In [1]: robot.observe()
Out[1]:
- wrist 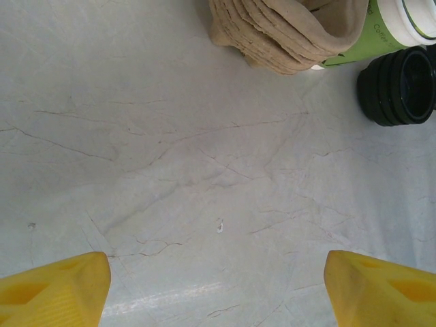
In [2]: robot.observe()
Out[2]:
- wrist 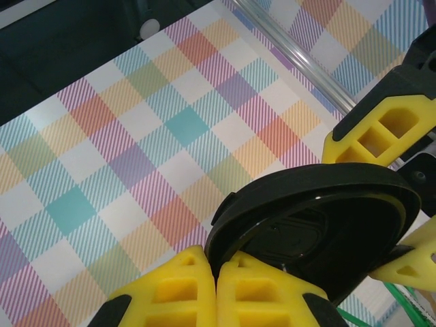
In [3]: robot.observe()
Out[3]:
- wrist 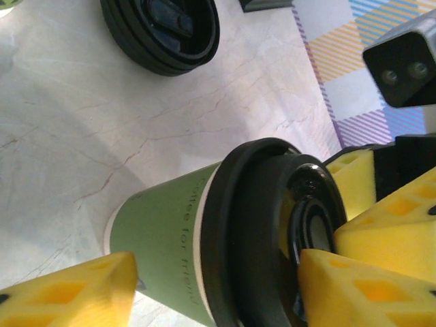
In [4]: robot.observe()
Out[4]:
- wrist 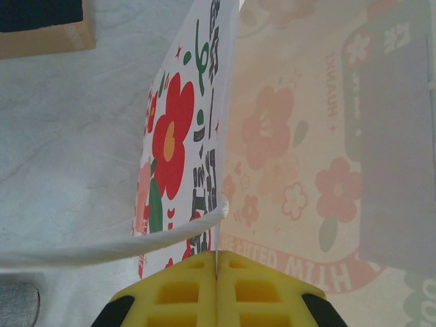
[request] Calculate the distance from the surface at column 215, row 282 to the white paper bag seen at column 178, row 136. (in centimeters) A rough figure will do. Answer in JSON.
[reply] {"answer_cm": 11}
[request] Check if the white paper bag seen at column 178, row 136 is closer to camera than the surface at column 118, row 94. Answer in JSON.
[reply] {"answer": true}
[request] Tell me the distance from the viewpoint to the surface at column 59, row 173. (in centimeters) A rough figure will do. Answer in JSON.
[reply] {"answer_cm": 34}
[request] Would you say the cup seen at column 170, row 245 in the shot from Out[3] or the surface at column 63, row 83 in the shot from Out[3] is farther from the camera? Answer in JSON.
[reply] {"answer": "surface at column 63, row 83 in the shot from Out[3]"}
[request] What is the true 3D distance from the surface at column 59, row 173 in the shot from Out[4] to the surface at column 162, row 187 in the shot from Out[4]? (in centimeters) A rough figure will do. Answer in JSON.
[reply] {"answer_cm": 23}
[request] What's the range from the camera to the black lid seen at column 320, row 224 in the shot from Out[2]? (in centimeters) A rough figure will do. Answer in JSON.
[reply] {"answer_cm": 11}
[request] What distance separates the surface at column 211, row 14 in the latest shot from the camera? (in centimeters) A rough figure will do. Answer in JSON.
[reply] {"answer_cm": 13}
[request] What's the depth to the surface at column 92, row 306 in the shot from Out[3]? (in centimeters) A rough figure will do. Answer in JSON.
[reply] {"answer_cm": 6}
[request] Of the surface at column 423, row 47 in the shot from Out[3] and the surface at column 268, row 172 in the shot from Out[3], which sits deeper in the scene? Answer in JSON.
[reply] {"answer": "surface at column 423, row 47 in the shot from Out[3]"}
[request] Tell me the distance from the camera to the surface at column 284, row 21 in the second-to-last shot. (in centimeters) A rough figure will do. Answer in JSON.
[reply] {"answer_cm": 43}
